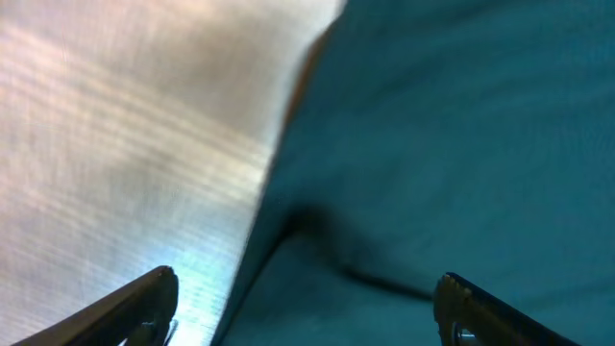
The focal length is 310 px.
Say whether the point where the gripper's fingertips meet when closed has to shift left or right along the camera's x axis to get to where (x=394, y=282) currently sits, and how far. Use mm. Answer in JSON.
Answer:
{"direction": "right", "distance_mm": 49}

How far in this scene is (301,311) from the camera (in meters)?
0.17

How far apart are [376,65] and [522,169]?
0.10 meters

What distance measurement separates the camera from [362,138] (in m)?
0.16

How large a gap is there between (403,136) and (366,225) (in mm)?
50

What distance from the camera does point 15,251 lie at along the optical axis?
0.15 m

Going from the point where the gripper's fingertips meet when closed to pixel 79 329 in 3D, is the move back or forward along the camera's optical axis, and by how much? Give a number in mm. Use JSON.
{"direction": "back", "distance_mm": 37}

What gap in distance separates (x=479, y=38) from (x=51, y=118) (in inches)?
8.24

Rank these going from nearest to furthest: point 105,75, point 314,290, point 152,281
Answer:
point 152,281 < point 105,75 < point 314,290

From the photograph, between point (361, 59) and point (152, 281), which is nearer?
point (152, 281)

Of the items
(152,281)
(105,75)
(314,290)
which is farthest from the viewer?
(314,290)

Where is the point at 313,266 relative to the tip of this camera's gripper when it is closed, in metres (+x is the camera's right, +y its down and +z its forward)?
(0.004, 0.016, 0.072)

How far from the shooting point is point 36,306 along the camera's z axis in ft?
0.52

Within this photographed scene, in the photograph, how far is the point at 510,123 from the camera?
163mm

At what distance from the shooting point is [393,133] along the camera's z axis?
15.9 centimetres

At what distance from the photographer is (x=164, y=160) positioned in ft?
0.50

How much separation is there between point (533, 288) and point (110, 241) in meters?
0.24

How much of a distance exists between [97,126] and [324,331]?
0.16 meters

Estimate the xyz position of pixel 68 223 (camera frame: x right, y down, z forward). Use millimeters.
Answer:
(-118, 25, 152)

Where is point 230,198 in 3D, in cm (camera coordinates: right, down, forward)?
(-3.9, 1.3, 15.7)

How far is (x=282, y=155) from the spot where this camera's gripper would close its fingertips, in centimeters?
7.5

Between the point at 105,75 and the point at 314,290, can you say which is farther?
the point at 314,290

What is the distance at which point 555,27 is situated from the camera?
157 mm

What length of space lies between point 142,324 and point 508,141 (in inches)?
7.08

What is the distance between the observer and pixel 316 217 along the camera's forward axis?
16.3cm

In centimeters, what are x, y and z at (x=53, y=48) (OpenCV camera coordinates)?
(-11.5, -5.6, 13.9)

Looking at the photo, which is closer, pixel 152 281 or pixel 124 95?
pixel 152 281
